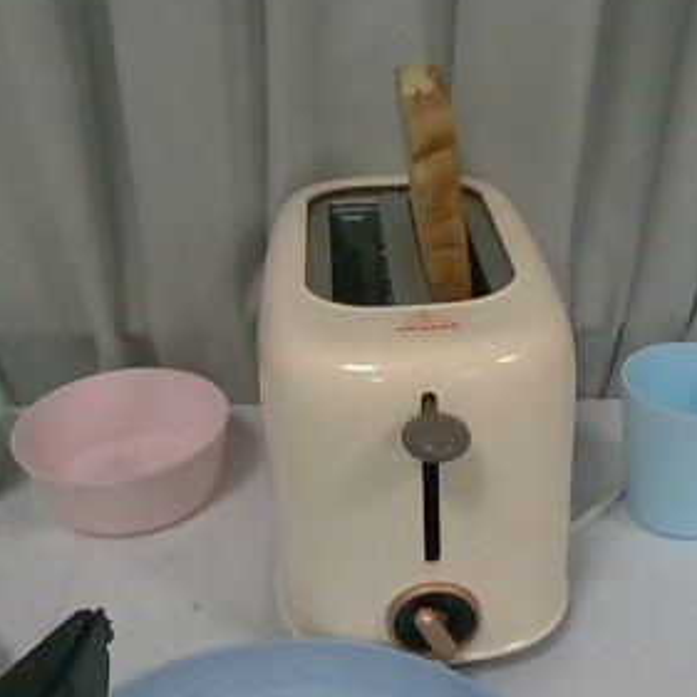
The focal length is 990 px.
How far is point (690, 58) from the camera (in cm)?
48.7
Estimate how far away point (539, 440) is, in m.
0.379
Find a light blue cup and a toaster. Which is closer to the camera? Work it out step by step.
Light blue cup: pixel (675, 450), depth ≈ 48.6 cm
Toaster: pixel (417, 412), depth ≈ 36.2 cm
Comparison: 36.2 < 48.6
Closer: toaster
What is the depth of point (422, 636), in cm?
40.2
